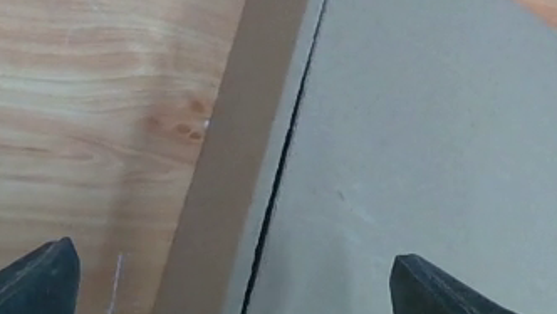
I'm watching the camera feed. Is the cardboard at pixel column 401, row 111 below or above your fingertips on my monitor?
above
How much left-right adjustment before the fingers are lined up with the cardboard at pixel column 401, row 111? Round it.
right 5 cm
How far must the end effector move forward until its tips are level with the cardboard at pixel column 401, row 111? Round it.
7 cm
